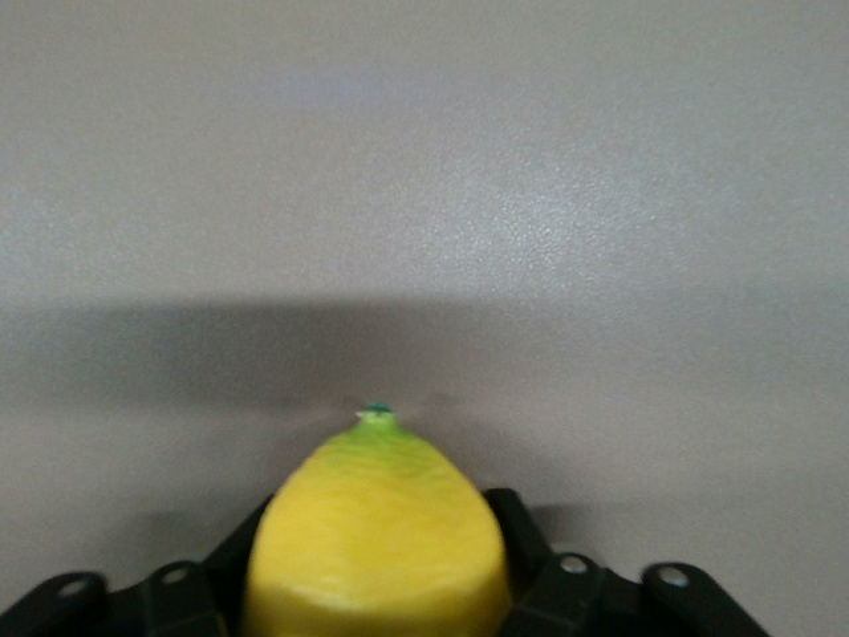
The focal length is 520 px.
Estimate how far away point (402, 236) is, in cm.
14.5
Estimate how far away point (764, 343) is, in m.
0.148
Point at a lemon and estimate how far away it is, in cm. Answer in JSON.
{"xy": [378, 543], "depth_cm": 10.2}
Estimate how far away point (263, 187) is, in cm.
14.4
